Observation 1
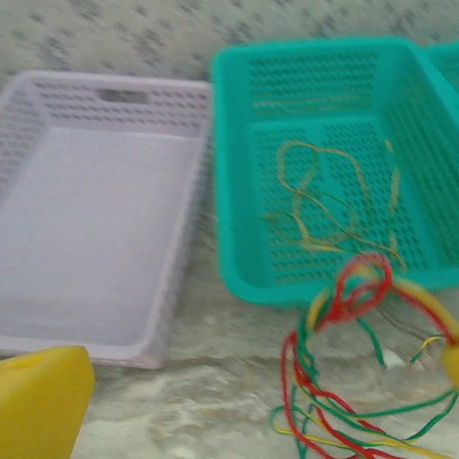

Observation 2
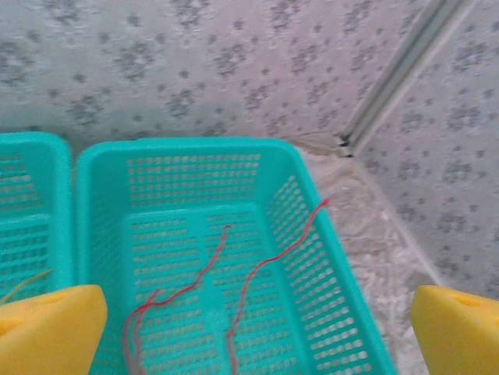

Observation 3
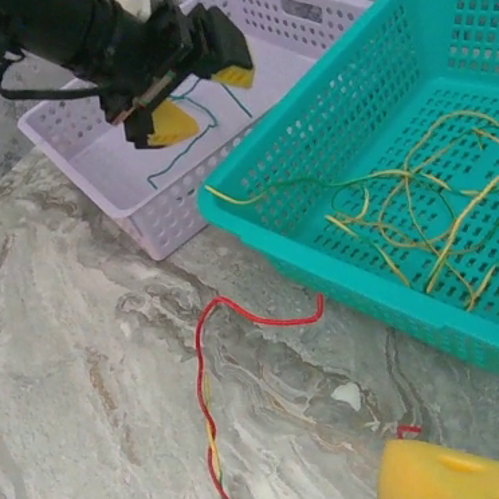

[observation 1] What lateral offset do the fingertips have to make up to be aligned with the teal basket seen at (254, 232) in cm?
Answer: About 3 centimetres left, I think.
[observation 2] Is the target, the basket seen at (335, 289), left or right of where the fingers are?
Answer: Easy: right.
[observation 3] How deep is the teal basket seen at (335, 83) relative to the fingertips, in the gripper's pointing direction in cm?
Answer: 41 centimetres or so.
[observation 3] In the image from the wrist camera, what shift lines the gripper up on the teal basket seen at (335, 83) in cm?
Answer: It needs 14 centimetres right and 3 centimetres up.
